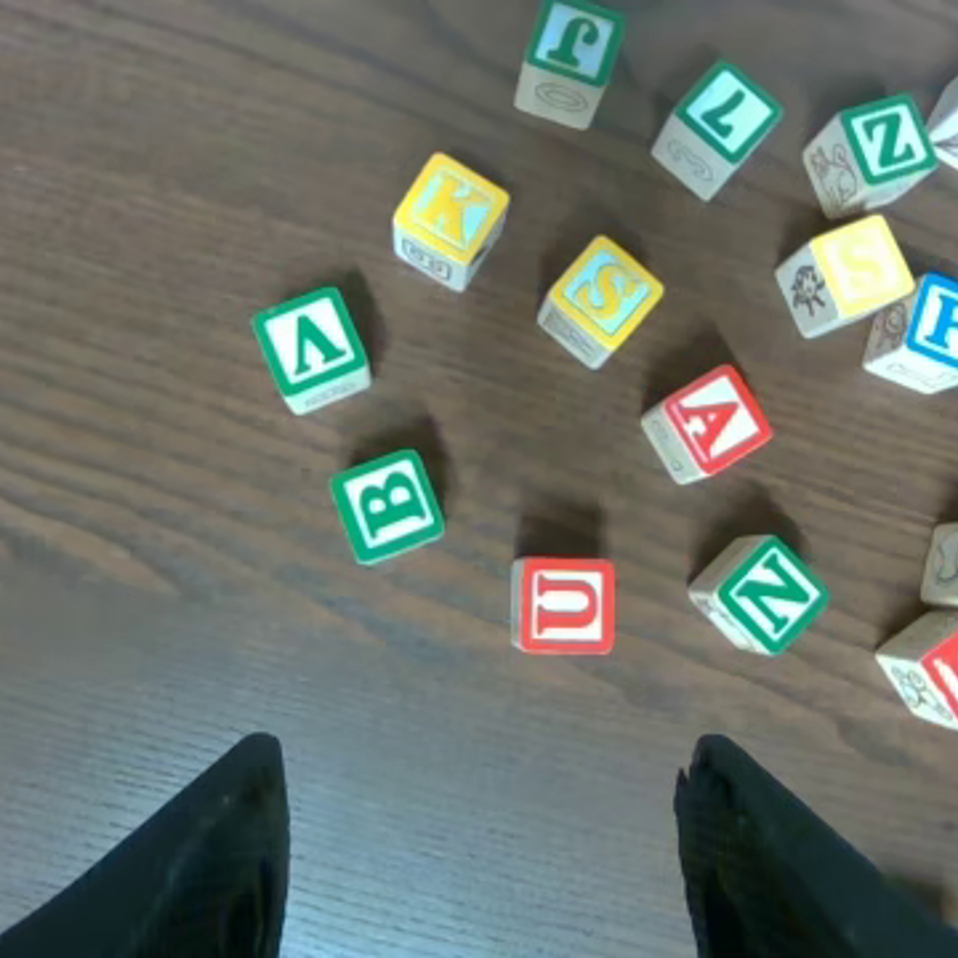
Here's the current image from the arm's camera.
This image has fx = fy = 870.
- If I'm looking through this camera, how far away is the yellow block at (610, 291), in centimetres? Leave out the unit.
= 29.2
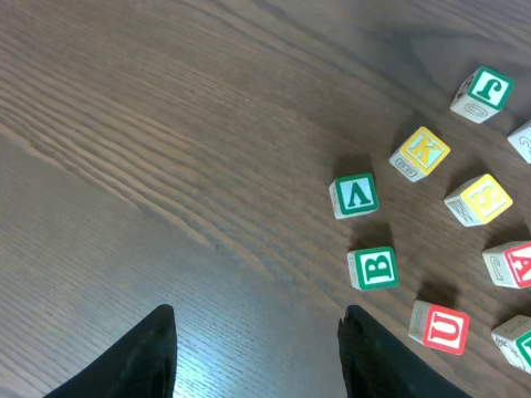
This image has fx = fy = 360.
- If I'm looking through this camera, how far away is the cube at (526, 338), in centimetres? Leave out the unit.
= 26.1
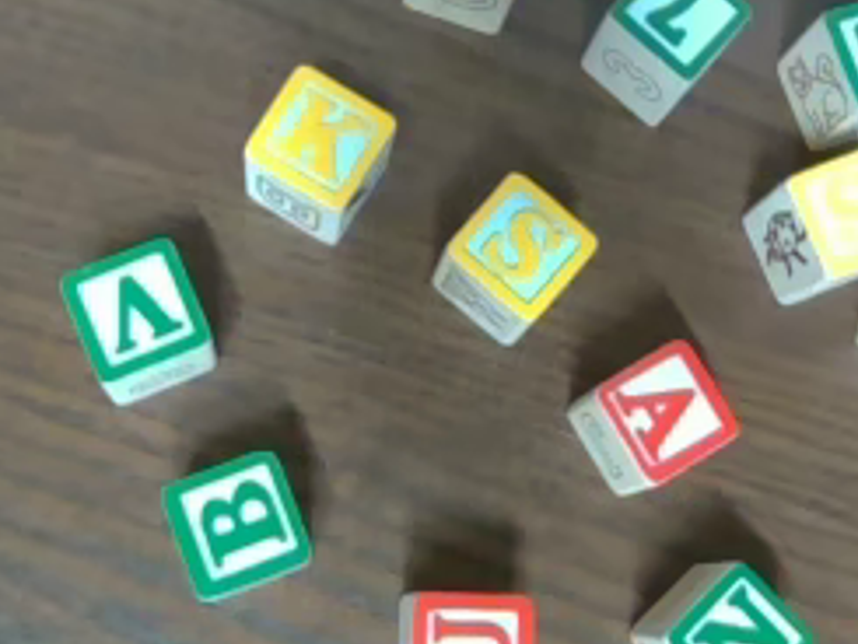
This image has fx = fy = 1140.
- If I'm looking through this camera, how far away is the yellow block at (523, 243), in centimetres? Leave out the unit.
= 29.5
